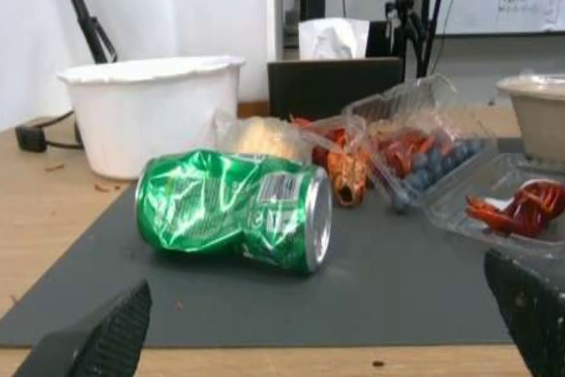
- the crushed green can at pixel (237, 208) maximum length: 14.5 cm
